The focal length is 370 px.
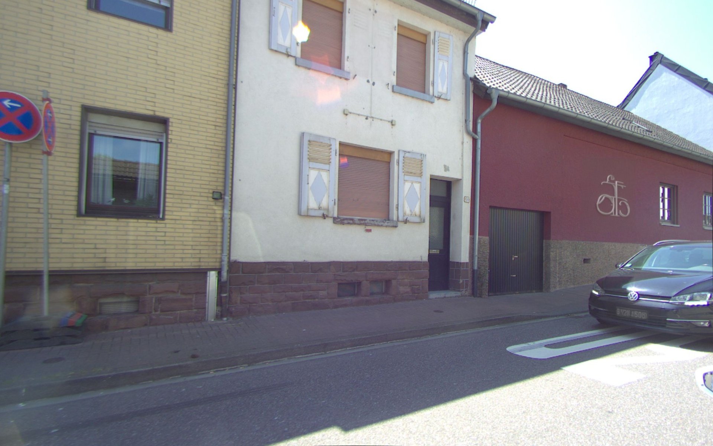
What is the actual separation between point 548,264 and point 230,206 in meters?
8.60

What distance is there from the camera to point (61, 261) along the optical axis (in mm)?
4813

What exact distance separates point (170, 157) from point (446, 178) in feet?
19.4

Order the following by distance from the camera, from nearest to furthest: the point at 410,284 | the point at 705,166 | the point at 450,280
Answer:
1. the point at 410,284
2. the point at 450,280
3. the point at 705,166

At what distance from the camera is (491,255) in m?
9.34

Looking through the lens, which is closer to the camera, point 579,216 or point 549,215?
point 549,215

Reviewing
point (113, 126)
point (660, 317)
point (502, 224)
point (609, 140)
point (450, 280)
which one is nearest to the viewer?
point (113, 126)

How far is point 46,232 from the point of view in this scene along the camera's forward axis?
15.5ft

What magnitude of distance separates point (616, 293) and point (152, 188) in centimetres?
777

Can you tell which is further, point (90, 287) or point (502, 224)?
point (502, 224)

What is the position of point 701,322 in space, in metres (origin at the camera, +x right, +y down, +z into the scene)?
(4.96, 1.34, 5.30)

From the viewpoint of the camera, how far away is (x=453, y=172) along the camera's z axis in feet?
27.7

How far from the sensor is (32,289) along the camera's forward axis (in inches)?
184

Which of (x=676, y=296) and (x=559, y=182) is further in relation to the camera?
(x=559, y=182)

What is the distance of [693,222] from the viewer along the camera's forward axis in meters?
15.1

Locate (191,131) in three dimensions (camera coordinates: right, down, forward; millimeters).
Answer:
(-2575, -1381, 5609)

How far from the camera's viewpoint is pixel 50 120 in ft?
15.7

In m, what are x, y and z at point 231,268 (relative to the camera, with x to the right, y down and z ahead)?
(-2.06, 0.67, 5.90)

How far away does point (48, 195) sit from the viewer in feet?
15.6

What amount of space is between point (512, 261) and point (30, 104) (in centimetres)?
995

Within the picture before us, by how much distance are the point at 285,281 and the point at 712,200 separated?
2005cm

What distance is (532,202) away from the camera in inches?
389

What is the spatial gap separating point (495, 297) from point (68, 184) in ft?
26.7
